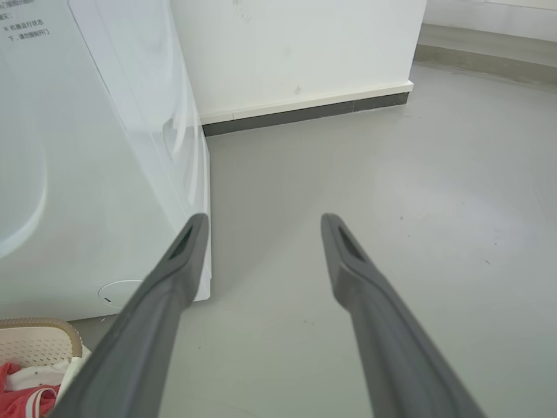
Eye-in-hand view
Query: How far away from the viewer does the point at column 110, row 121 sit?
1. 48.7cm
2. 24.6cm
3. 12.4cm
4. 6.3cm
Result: 2
